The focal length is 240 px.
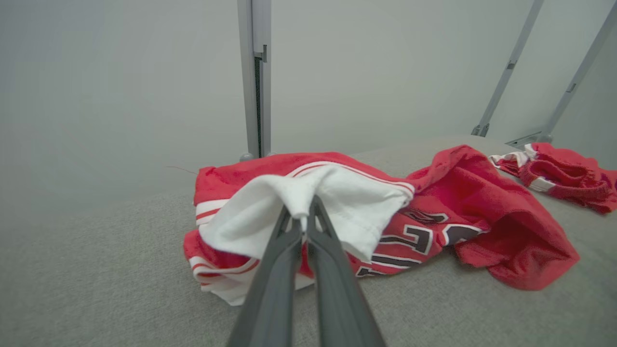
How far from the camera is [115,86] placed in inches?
17.36

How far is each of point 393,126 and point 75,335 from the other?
869 mm

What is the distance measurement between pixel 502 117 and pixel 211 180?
1397mm

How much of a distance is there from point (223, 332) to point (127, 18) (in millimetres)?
533

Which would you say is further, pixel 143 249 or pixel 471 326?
pixel 143 249

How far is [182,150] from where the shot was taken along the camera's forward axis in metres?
0.564

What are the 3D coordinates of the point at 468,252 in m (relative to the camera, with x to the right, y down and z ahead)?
(0.141, 0.062, 0.207)

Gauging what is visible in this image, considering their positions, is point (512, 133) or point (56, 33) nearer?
point (56, 33)

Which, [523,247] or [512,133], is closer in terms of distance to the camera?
[523,247]

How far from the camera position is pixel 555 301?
19.5 cm

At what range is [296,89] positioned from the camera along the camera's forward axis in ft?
1.981

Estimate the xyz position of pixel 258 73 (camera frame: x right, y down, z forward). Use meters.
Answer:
(-0.122, -0.260, 0.555)

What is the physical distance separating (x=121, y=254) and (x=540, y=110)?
1.816 meters

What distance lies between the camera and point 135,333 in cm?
15.4

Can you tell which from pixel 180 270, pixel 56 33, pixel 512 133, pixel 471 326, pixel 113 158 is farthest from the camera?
pixel 512 133

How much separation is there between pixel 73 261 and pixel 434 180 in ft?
1.066

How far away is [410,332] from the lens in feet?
0.545

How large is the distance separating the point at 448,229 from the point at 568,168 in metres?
0.329

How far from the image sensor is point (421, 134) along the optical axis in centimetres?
91.7

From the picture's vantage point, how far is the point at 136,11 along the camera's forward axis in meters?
0.400

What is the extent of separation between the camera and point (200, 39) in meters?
0.467

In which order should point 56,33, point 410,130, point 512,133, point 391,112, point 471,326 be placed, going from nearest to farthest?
point 471,326 < point 56,33 < point 391,112 < point 410,130 < point 512,133

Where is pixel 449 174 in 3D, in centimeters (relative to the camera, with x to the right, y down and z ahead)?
(12.8, -0.8, 21.7)
